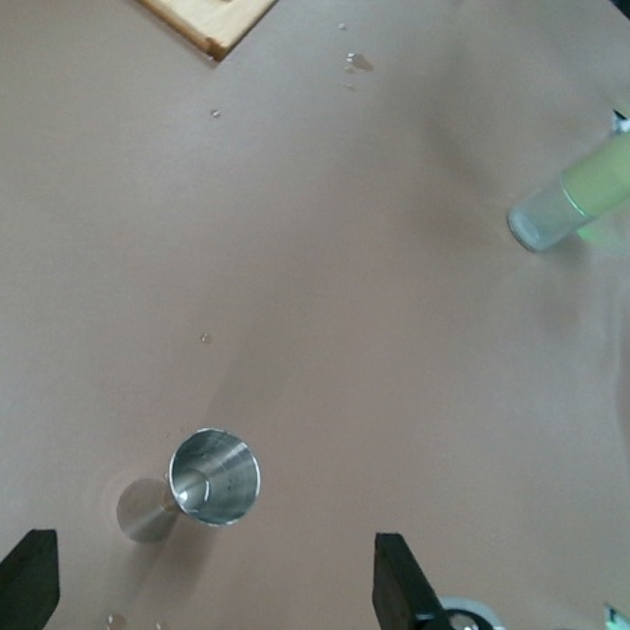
Operator: distance camera the metal jigger
A) 141 millimetres B) 286 millimetres
Robot: B
